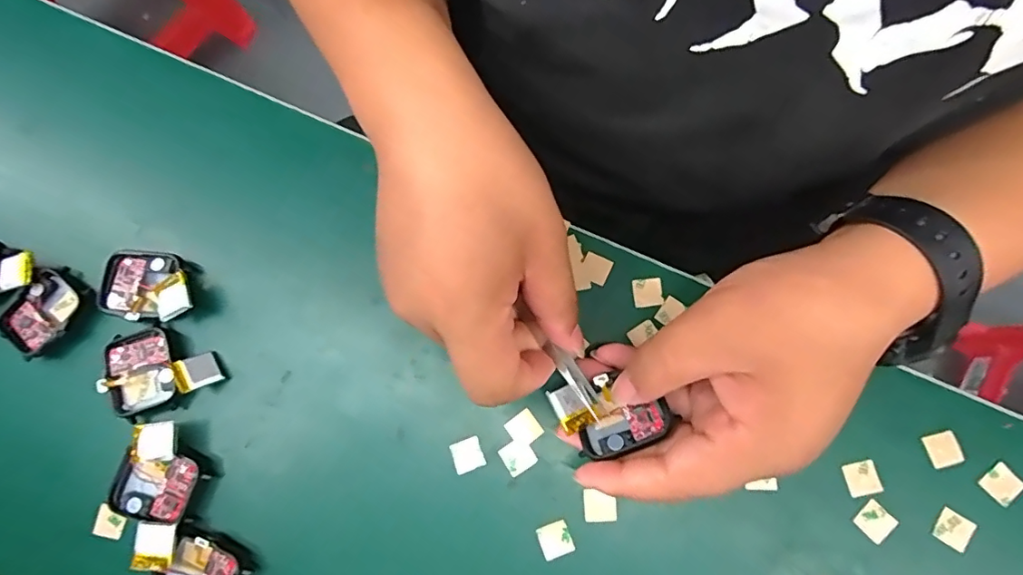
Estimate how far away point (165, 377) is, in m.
0.28
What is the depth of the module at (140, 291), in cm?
29.0
